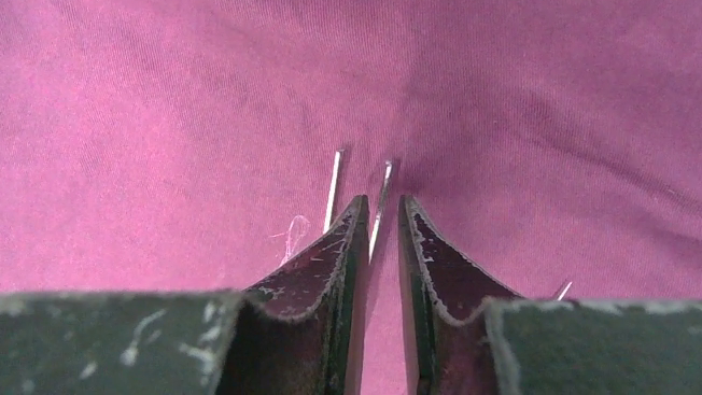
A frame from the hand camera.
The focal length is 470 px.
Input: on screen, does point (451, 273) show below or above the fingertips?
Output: Point (451, 273) appears below the fingertips in the photo.
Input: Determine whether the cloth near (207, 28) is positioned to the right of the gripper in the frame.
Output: No
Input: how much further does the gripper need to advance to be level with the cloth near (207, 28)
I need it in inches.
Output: 1.5 inches from the fingertips.
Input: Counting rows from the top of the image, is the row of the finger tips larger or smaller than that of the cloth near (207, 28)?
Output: The row number is larger for the finger tips.
